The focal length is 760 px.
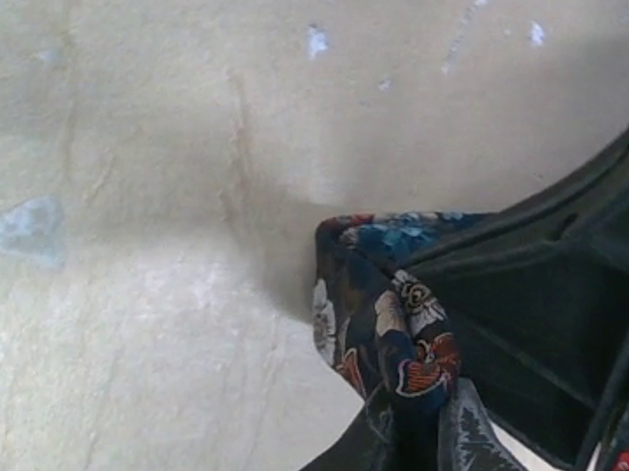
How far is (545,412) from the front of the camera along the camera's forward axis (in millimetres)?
185

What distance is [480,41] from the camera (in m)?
0.222

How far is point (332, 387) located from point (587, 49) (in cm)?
13.6

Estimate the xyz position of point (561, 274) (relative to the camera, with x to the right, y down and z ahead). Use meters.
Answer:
(0.056, 0.009, 0.166)

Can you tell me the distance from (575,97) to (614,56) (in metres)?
0.020

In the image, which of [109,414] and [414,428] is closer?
[414,428]

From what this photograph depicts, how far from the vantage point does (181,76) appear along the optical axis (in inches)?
7.82

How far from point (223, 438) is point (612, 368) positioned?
117mm

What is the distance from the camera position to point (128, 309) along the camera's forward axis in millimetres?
209

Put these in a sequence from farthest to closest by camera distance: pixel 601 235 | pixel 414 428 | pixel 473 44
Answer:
pixel 473 44 → pixel 601 235 → pixel 414 428

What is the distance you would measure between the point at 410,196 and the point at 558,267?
70mm

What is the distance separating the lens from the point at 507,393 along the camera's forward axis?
191 millimetres

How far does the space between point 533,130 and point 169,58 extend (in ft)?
0.367

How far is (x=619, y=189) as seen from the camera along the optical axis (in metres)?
0.143

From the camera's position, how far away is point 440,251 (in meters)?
0.198

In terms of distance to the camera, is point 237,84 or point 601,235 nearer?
point 601,235

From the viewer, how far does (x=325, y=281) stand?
0.668 feet

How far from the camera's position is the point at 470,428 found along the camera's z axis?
113 millimetres

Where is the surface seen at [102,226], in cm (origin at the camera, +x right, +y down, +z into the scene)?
(-5.1, -0.2, 20.2)

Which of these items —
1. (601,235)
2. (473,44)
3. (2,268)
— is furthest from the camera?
(473,44)

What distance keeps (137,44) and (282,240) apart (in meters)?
0.062

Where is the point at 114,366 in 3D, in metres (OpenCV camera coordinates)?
(-0.051, 0.035, 0.212)

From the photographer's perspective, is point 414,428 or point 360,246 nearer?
point 414,428
